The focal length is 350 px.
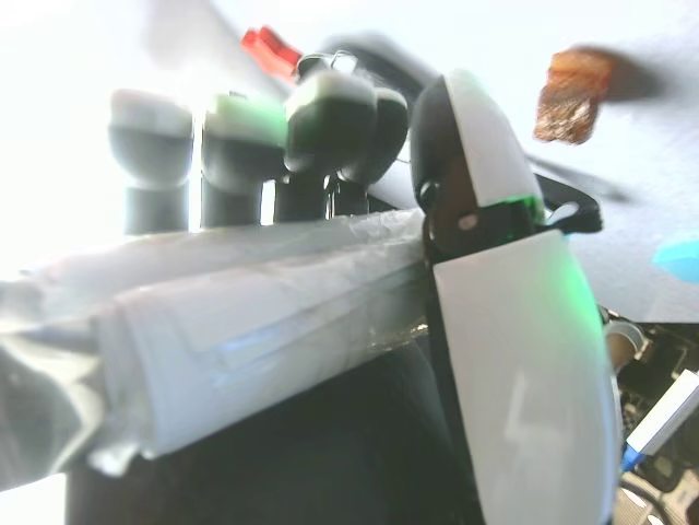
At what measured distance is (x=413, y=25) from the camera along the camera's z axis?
21.1cm

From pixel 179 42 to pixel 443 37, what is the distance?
0.906 feet

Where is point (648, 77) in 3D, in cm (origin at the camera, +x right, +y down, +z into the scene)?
(14.2, -9.8, 15.6)

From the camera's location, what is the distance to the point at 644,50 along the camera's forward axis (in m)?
0.145

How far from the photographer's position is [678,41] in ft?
0.433

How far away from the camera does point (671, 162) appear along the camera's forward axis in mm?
198

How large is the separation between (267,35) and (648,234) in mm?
385

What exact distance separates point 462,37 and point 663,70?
0.104m

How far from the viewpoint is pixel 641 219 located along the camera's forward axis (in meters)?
0.274

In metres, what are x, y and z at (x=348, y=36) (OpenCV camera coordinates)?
(-0.002, -0.185, 0.257)

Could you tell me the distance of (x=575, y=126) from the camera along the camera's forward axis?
0.555 ft

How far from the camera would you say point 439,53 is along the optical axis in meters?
0.222

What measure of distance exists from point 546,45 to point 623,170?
11.4 cm

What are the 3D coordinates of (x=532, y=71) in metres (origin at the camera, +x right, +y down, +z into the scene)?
(0.105, -0.121, 0.195)

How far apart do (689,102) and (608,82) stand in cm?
3.7

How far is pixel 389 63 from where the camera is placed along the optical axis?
0.859 feet

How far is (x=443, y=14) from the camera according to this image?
0.191 m

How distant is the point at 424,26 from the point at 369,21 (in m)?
0.044
